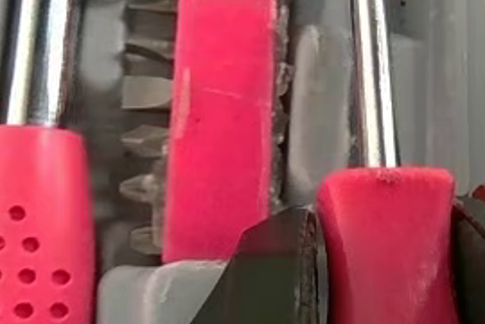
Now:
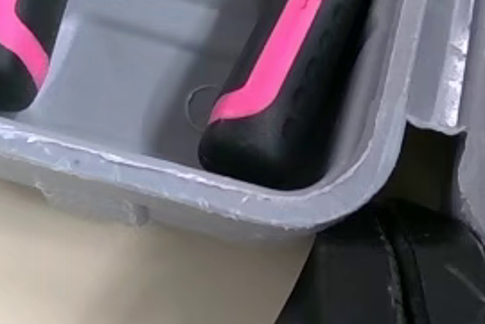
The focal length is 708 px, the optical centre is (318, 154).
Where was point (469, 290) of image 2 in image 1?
on the gripper
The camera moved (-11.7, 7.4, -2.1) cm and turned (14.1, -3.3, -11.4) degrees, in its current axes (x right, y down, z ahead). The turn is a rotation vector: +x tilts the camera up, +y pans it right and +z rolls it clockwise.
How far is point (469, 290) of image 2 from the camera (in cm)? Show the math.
Same point in image 1: it moves with the camera, so can't triangulate
Estimated depth ≈ 7.0 cm
